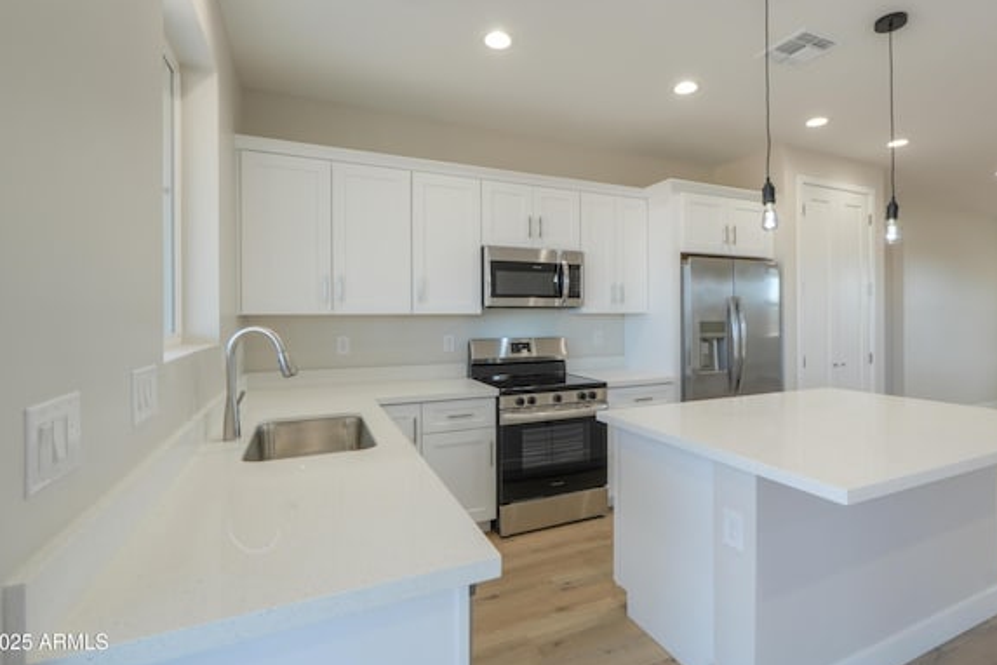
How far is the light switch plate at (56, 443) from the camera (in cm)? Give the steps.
Opposite edges: (77, 391), (27, 496)
Actual span ≈ 17.0 cm
Span in the image = sqrt((77 - 27)^2 + (496 - 391)^2) = 116 px
Focal length ≈ 490 px
Distance = focal length * actual span / span in the image = 490 * 17.0 / 116 = 71.8 cm
